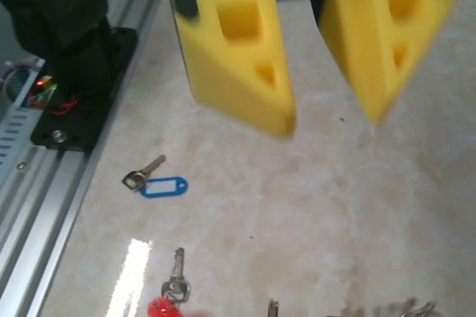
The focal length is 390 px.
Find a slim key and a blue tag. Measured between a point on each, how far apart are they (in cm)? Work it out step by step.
Slim key: at (136, 180), depth ≈ 40.3 cm
Blue tag: at (161, 187), depth ≈ 40.1 cm
Gap across the image ≈ 2.7 cm
Depth gap = 40.3 - 40.1 = 0.2 cm
Total distance = √(gap across the image² + depth gap²) = √(2.7² + 0.2²) = 2.7 cm
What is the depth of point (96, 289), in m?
0.349
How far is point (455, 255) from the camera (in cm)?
36.7
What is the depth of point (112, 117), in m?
0.450
